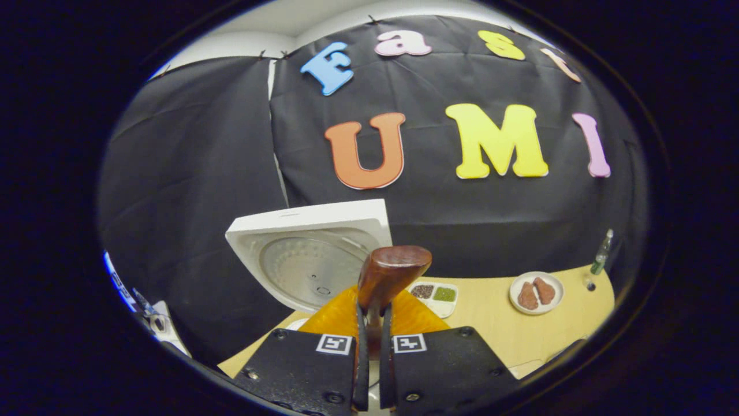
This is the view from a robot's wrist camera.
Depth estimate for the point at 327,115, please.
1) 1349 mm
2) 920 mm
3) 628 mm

3

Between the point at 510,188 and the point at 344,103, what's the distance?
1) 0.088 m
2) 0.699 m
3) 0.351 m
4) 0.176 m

2

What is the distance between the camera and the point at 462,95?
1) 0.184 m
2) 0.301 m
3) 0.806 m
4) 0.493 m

4

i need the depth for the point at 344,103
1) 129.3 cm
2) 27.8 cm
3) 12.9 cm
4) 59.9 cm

4

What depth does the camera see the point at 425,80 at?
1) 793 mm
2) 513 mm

2

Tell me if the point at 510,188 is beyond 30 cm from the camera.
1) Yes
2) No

1

